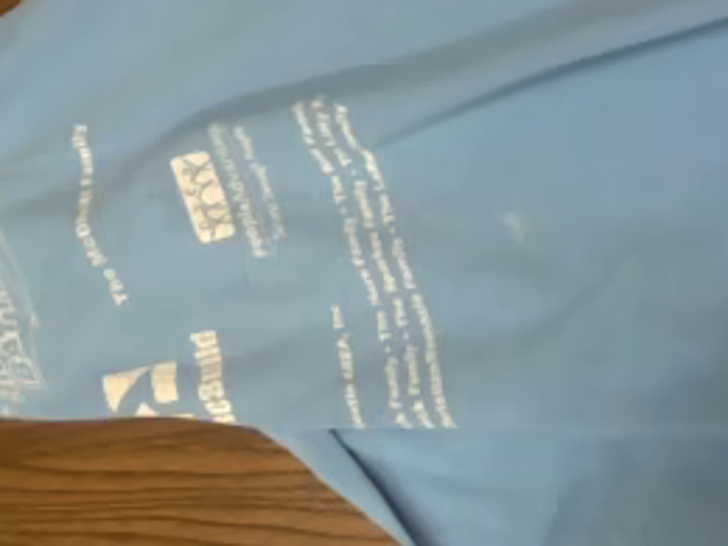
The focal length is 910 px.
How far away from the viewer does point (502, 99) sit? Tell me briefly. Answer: Estimated at 36.5 cm.
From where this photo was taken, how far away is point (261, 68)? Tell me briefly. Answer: About 40.0 cm from the camera.
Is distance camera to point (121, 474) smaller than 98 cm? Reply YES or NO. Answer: YES.
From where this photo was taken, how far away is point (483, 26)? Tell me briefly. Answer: Looks like 36.7 cm.
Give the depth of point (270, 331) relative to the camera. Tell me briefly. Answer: Looks like 39.9 cm.
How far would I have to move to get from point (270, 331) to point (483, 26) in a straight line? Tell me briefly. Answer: It's about 15.2 cm.
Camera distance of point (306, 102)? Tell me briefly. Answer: Close to 39.2 cm.
